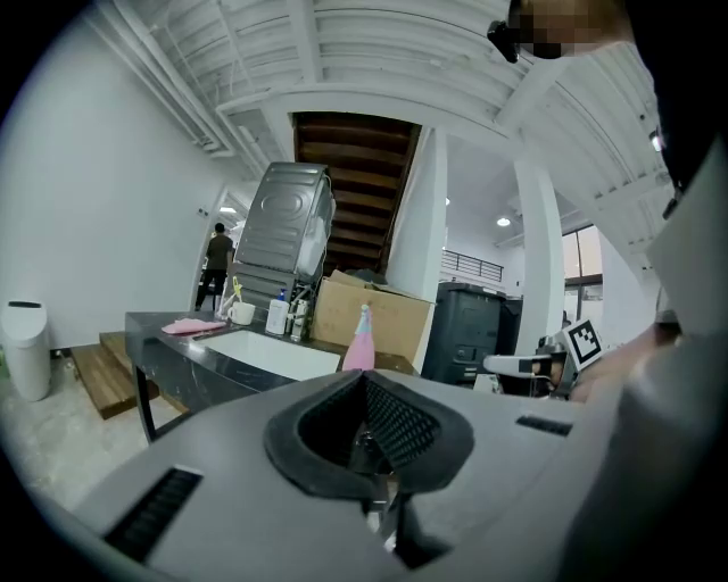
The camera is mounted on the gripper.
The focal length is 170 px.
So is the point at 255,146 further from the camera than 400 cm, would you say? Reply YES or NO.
NO

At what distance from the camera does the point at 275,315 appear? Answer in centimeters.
Approximately 69.5 cm.

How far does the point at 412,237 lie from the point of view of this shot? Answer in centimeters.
155.2 cm from the camera.

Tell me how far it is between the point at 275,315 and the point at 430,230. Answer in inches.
About 41.0 in, straight-line.

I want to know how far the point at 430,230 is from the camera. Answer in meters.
1.072 m.

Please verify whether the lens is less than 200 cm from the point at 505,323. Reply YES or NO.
YES

